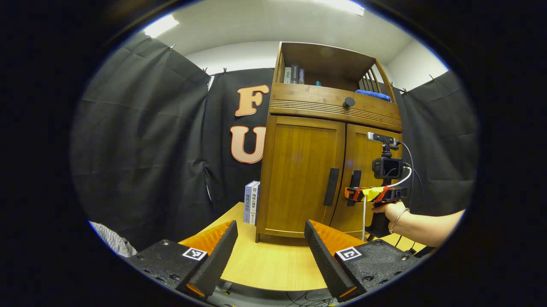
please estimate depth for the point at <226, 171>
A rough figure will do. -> 1096 millimeters or so.
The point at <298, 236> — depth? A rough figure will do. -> Roughly 453 millimeters from the viewpoint.
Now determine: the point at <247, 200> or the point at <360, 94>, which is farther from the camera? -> The point at <247, 200> is the farther one.
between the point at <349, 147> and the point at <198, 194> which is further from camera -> Farther: the point at <198, 194>
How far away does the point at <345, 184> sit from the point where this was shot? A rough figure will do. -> 420 millimeters, roughly.
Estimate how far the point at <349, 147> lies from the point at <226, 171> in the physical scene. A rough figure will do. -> 958 millimeters
